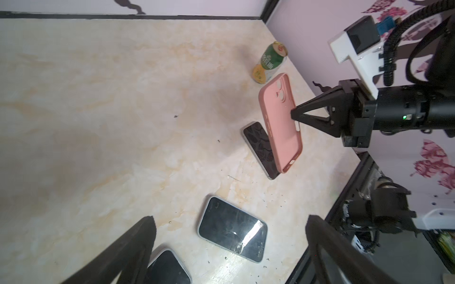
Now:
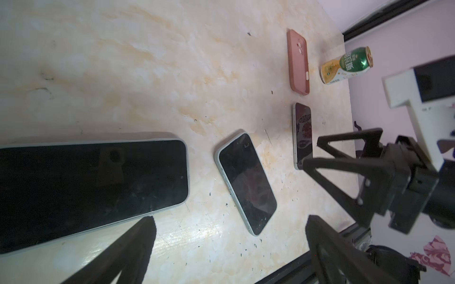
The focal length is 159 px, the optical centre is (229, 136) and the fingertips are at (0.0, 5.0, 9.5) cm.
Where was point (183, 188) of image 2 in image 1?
[184, 279]
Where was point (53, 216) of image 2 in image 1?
out of view
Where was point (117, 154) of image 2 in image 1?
out of view
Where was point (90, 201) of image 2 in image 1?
out of view
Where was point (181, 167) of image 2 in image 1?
[175, 267]
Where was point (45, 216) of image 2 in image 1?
out of view
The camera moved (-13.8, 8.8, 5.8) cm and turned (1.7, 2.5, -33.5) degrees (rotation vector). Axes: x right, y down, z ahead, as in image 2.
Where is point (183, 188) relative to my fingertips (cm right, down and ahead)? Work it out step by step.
Same point in image 1: (184, 279)
Lens distortion: small, but non-square pixels can throw off triangulation
Depth by eye ≈ 18.8 cm
Right of the camera ≈ -5.4 cm
Down from the camera ≈ 5.8 cm
Offset = (right, down, depth) − fingertips = (-5.4, 5.8, 18.8) − (0.0, 5.0, 9.5) = (-5.4, 0.8, 9.3) cm
Between the fingers? no
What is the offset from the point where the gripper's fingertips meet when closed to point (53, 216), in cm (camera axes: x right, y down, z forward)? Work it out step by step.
Same point in image 1: out of view, so can't triangulate
Depth by eye ≈ 12.6 cm
Right of the camera ≈ -13.9 cm
Down from the camera ≈ 6.0 cm
Offset = (right, down, depth) − fingertips = (-13.9, 6.0, 12.6) − (0.0, 5.0, 9.5) = (-13.9, 1.0, 3.1) cm
Between the fingers? no
